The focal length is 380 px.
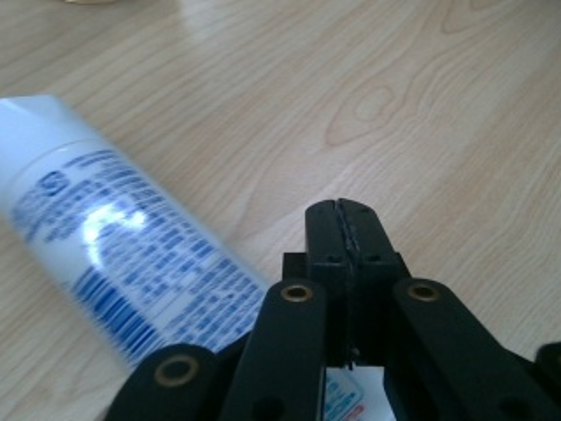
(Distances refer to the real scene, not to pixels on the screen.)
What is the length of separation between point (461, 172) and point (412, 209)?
0.099ft

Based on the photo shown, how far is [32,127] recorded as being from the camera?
0.116 m

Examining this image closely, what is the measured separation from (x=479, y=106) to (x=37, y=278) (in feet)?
0.641

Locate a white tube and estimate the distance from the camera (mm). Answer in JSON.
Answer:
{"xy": [102, 237], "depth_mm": 105}

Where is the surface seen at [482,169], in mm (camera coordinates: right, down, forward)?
(87, -18, 160)

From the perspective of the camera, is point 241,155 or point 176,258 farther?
point 241,155

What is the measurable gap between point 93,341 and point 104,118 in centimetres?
9.0

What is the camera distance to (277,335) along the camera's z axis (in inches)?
2.37

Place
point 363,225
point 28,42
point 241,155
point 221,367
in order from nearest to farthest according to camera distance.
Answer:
point 221,367, point 363,225, point 241,155, point 28,42

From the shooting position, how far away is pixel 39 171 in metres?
0.109

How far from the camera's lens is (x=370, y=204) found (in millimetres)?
150

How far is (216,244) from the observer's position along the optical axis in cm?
11.4

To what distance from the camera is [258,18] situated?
19.1cm

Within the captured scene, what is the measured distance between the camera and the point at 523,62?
0.188m

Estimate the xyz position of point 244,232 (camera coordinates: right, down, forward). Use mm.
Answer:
(-13, 8, 143)

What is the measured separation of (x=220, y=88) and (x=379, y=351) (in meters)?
0.134

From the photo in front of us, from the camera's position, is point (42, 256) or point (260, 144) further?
point (260, 144)

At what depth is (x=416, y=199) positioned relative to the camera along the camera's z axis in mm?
152
